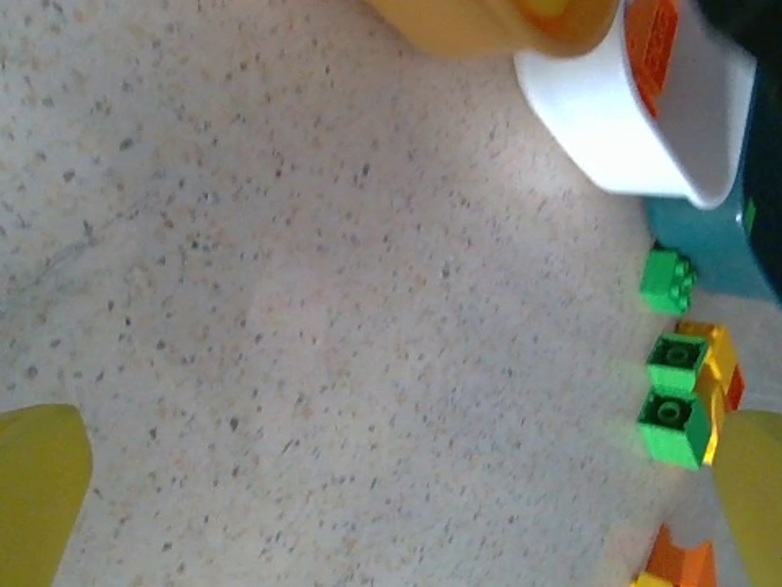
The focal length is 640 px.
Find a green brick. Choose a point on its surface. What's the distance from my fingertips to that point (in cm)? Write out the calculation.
Where the fingertips would meet: pixel (399, 440), depth ≈ 9.3 cm
Green brick: pixel (673, 419), depth ≈ 40.6 cm
Ahead = object depth - fingertip depth = 40.6 - 9.3 = 31.3 cm
Right of the fingertips ≈ 18.0 cm
Down from the fingertips ≈ 10.2 cm
Distance = √(ahead² + right² + down²) = √(31.3² + 18.0² + 10.2²) = 37.5 cm
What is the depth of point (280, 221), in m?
0.224
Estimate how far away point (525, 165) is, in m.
0.331
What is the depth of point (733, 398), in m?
0.478
